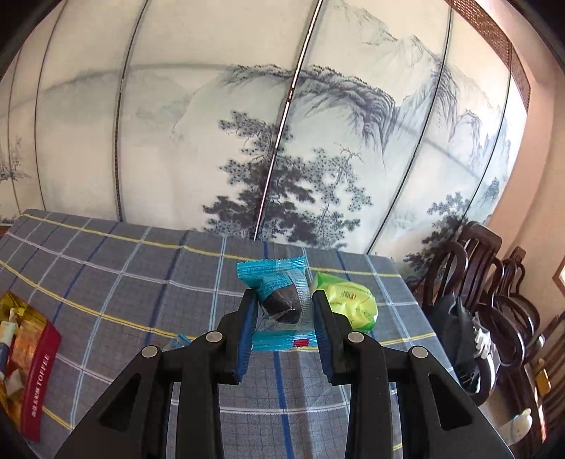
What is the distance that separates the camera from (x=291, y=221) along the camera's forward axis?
0.713m

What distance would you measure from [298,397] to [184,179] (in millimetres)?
609

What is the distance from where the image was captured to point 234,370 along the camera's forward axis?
64mm

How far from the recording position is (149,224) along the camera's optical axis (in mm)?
651

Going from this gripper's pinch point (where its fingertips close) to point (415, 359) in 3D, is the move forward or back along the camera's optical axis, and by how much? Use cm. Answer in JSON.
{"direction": "back", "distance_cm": 7.0}

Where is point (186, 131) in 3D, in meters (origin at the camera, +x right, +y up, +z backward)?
(-0.265, 0.295, -0.499)

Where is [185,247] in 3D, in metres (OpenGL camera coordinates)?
(-0.226, -0.020, -0.464)

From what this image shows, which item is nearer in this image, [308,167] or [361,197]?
[308,167]

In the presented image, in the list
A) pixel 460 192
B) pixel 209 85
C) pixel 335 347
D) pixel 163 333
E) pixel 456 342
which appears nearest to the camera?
pixel 335 347

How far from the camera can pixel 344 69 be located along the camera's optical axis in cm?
44.3

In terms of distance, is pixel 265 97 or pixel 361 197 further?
pixel 361 197

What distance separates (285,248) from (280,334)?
46.3cm

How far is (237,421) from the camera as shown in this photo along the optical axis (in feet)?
0.696

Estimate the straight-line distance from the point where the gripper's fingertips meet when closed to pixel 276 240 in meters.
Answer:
0.620

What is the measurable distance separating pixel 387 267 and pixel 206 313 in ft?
1.764

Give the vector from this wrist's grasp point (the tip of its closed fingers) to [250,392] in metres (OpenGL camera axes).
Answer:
(-0.049, -0.185, -0.126)

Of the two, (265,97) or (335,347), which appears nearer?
(335,347)

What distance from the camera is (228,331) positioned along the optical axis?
0.269 ft

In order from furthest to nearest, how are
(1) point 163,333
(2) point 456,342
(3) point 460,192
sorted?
(3) point 460,192
(2) point 456,342
(1) point 163,333

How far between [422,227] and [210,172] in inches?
35.55

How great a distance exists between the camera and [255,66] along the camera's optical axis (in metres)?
0.420

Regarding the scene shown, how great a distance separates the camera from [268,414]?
0.232 m

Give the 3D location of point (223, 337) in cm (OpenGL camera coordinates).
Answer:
(-2.3, -3.8, -7.7)

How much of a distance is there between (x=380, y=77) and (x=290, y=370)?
0.762 m

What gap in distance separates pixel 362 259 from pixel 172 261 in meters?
0.512

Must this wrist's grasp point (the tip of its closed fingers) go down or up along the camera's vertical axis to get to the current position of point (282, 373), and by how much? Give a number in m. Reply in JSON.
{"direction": "down", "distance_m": 0.173}

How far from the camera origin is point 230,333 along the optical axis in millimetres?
81
